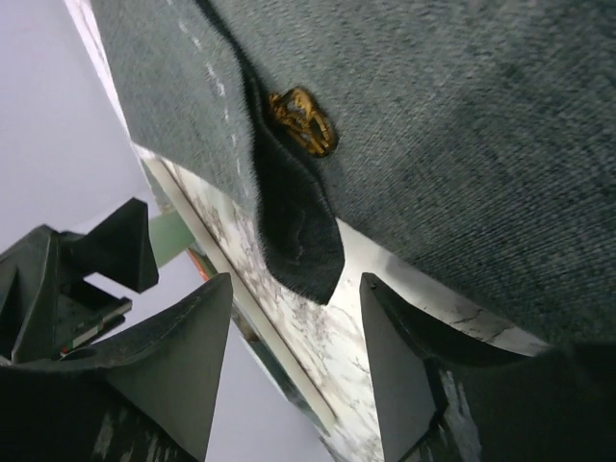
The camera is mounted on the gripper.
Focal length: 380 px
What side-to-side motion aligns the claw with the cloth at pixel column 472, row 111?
3.9 centimetres to the right
